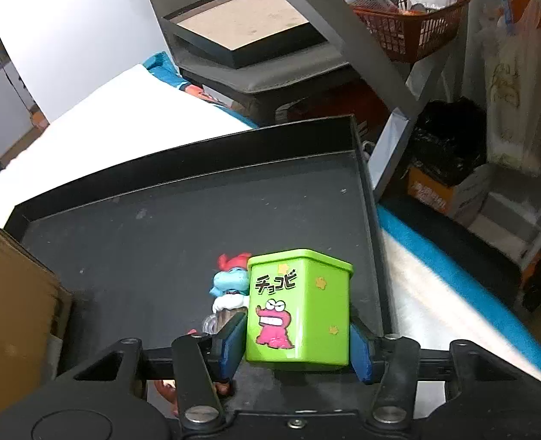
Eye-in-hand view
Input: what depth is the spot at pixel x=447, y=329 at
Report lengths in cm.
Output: Roughly 14.1cm.
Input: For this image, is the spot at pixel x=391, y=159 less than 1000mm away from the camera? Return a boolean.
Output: True
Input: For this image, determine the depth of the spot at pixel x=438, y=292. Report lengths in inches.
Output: Roughly 6.1in.
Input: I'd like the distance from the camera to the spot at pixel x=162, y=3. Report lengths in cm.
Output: Roughly 62.4cm.
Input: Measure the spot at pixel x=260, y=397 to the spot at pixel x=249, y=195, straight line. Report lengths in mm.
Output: Roughly 146mm.
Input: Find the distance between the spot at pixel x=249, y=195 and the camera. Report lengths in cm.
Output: Roughly 24.4cm.
